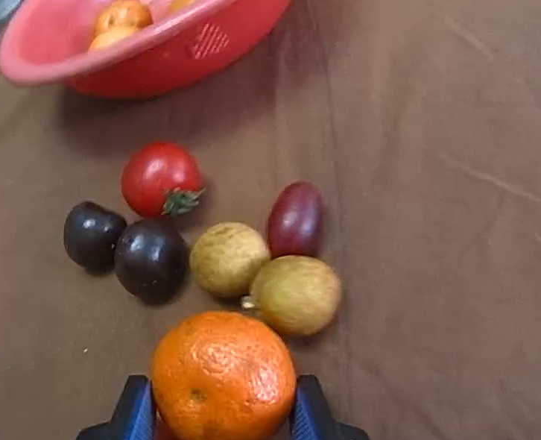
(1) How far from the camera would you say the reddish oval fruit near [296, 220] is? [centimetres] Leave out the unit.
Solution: 14.6
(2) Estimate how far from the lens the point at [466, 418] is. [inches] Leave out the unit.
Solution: 4.4
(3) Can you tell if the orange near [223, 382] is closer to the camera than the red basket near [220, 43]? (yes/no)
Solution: yes
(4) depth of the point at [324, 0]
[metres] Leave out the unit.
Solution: 0.227
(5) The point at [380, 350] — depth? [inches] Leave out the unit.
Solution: 5.2
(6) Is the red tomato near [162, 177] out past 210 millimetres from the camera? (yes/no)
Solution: no
